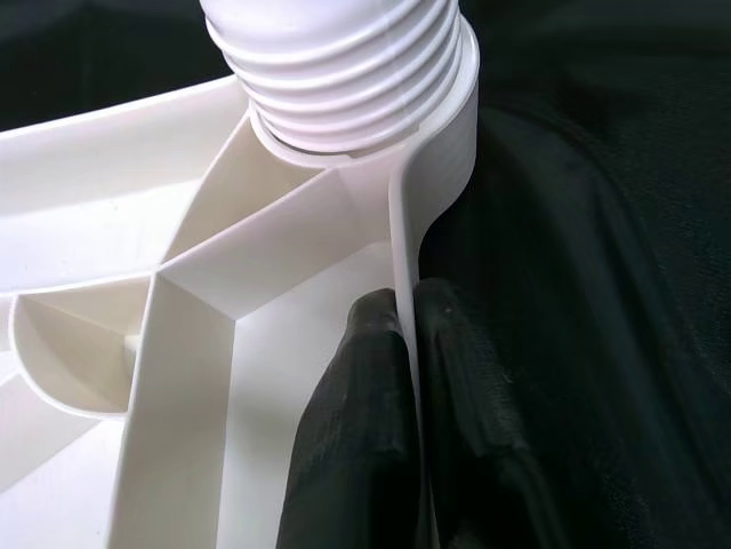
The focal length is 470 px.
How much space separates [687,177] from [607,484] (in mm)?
80

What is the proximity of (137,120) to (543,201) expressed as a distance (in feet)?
0.441

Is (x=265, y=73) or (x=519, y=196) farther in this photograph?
(x=519, y=196)

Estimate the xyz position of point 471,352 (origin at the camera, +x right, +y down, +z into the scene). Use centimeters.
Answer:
(1.5, 1.1, 6.7)

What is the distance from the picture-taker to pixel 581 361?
0.107 metres

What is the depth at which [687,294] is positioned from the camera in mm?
105

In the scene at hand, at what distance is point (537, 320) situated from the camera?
11.4cm

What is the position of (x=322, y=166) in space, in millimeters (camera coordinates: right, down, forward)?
(-11, -26, 113)

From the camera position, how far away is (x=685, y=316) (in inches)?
4.06

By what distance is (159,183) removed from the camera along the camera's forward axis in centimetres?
18.9

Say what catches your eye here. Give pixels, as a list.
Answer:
- corner socket (459, 135)

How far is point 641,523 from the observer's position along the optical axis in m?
0.090

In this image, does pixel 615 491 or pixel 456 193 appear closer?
pixel 615 491

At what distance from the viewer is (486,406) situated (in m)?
0.059

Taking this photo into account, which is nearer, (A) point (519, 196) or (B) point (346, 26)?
(B) point (346, 26)

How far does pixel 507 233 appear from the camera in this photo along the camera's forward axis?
0.416 ft

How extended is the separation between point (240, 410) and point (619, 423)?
0.098 meters

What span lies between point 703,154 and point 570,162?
32 mm
